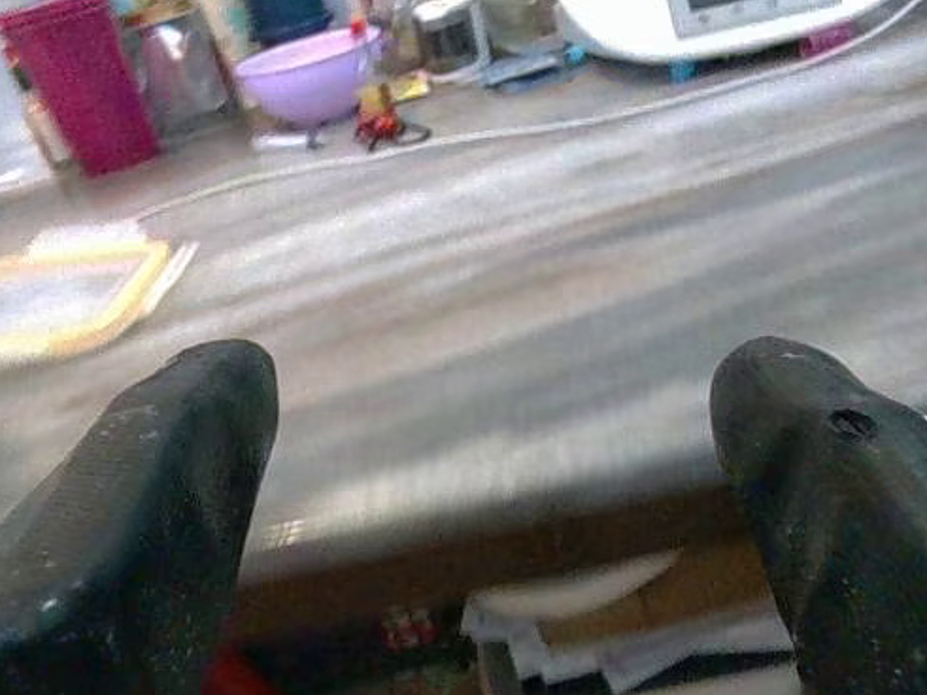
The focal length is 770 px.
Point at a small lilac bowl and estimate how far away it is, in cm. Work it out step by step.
Position in the image: (304, 80)
Edges: (255, 97), (373, 63)
Size in the image = √((373 − 255)² + (97 − 63)²) = 123 px
True size ≈ 10.8 cm
Depth = focal length × true size ÷ size in the image = 770 × 10.8 ÷ 123 = 67.6 cm
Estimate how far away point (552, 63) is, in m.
0.655
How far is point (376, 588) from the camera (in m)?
0.259
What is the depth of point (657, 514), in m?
0.251
